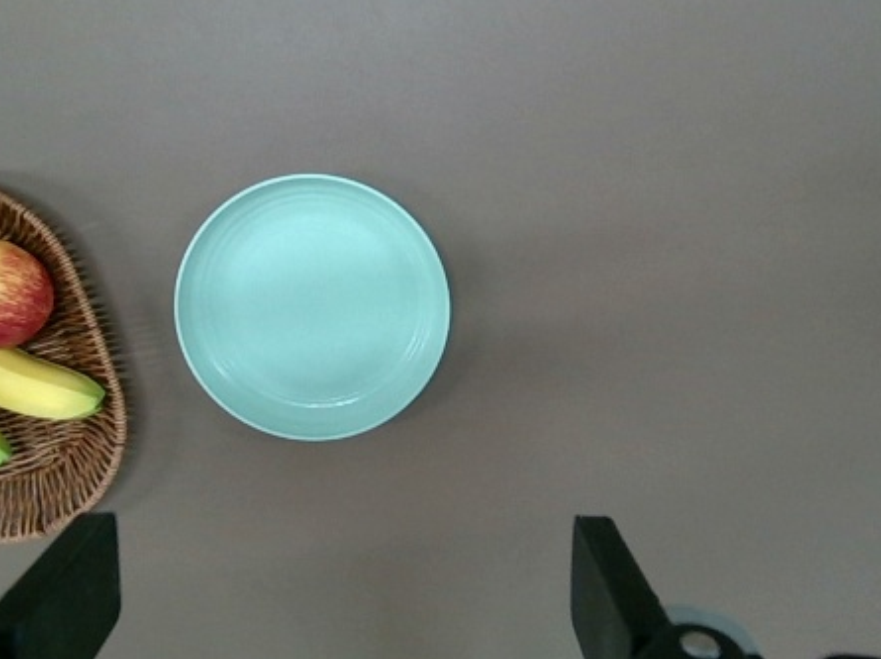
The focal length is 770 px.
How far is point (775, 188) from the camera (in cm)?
56.3
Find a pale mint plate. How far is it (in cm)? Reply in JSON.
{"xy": [313, 303], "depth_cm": 57.1}
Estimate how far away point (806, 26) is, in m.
0.541
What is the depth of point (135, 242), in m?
0.566
